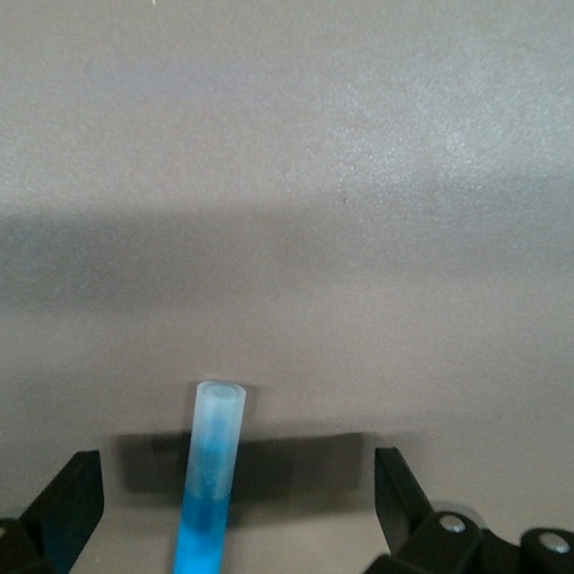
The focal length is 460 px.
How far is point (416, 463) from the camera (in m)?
0.155
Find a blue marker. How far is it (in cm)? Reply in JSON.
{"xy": [220, 401], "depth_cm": 14.2}
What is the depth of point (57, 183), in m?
0.136
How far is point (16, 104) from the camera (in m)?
0.132
